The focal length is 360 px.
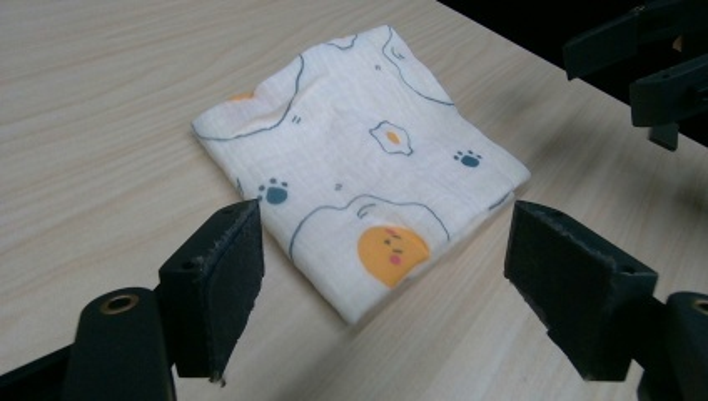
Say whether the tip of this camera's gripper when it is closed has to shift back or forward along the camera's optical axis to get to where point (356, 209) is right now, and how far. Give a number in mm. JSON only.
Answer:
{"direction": "forward", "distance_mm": 72}

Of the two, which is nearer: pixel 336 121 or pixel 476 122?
pixel 336 121

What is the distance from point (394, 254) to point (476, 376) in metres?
0.062

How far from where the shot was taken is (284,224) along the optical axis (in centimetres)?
16.7

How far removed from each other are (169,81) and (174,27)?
2.68 inches

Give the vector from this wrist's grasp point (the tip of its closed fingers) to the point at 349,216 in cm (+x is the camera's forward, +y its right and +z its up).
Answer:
(6.9, -1.2, 0.0)

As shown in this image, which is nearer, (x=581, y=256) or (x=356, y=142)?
(x=581, y=256)

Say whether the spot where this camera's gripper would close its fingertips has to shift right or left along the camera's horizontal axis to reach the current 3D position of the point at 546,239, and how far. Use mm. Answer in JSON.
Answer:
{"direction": "right", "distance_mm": 34}

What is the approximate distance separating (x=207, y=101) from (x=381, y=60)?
0.115 metres

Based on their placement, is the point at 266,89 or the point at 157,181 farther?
the point at 266,89

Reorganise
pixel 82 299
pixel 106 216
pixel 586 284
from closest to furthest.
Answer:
pixel 586 284 → pixel 82 299 → pixel 106 216

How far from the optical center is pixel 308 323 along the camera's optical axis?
0.510 ft

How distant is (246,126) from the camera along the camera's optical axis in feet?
0.641

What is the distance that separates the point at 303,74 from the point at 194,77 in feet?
0.268

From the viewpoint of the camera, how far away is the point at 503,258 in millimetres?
195

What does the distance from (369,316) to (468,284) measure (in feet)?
0.179

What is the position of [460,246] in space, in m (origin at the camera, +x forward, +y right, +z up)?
(0.196, 0.057, -0.025)

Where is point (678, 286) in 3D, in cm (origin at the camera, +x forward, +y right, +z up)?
(20.6, 18.6, -4.9)

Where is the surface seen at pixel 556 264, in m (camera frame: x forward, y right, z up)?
(0.078, 0.044, -0.014)

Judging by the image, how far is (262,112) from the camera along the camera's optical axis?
0.202 m

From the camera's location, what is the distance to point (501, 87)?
0.304m

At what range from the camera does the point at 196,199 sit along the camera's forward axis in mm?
183

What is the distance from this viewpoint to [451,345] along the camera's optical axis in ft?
0.528

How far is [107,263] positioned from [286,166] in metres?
0.090

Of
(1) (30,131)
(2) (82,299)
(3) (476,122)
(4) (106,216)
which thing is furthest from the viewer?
(3) (476,122)

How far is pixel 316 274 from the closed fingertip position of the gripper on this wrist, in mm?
57

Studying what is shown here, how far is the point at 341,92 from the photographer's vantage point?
0.727ft
